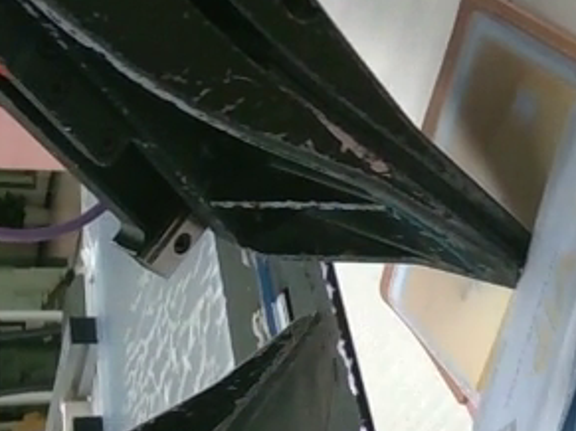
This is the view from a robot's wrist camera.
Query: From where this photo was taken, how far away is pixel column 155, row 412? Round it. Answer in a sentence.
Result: From the viewpoint of this photo, pixel column 155, row 412 is 62 cm away.
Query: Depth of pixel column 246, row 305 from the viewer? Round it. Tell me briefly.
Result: The scene depth at pixel column 246, row 305 is 43 cm.
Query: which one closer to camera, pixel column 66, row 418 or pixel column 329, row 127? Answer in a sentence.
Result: Of pixel column 66, row 418 and pixel column 329, row 127, the one in front from the camera's view is pixel column 329, row 127.
